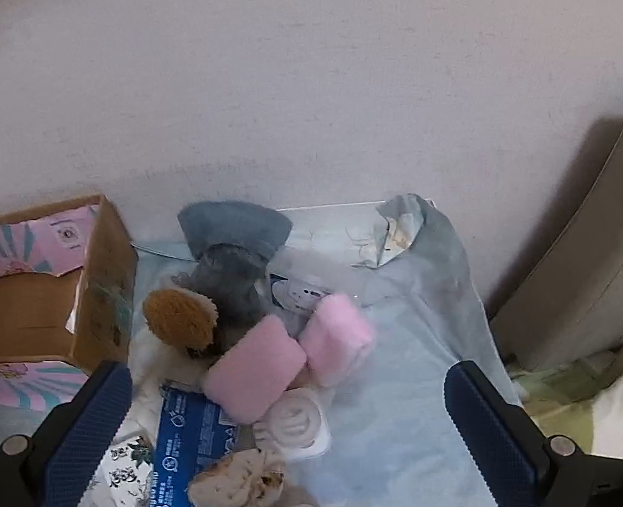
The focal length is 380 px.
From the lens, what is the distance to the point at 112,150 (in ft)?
0.928

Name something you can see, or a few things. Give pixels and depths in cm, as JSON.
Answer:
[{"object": "white roll", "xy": [295, 424], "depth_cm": 26.4}, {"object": "floral card box", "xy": [128, 476], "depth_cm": 23.4}, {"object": "blue packet", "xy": [185, 451], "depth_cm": 23.7}, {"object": "brown brush", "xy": [179, 317], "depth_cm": 25.9}, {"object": "grey cloth", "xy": [234, 238], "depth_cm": 31.8}]

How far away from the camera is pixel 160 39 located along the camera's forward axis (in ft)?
0.714

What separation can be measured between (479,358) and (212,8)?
0.333 m

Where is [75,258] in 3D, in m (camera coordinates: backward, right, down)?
(-0.345, -0.252, 0.006)

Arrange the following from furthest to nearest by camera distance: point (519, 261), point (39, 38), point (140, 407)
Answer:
point (519, 261), point (140, 407), point (39, 38)

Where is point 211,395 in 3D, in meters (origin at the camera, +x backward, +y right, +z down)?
(-0.257, -0.073, 0.105)

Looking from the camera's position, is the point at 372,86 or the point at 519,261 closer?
the point at 372,86

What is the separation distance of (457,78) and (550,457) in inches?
11.34

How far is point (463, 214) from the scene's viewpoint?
400 mm

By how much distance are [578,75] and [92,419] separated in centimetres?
42.5

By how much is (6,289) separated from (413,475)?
485mm

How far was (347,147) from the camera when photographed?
31.7cm

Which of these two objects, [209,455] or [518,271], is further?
[518,271]

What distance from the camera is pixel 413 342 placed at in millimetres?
321

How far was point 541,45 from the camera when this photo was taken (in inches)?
9.48

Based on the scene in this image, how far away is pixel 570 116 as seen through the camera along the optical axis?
30.2 centimetres

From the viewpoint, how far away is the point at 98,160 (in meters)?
0.287
